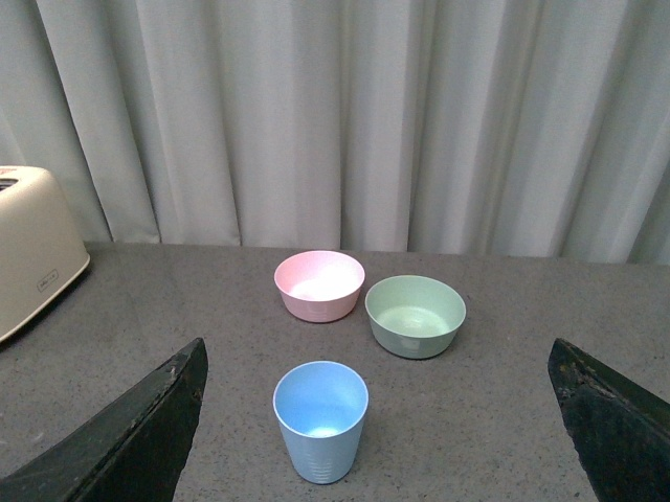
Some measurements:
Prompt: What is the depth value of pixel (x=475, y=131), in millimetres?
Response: 599

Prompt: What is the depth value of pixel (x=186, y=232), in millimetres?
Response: 695

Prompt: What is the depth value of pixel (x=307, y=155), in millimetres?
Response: 613

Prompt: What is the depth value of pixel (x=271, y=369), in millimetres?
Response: 466

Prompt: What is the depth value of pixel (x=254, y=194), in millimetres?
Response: 673

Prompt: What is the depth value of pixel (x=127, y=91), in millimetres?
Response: 596

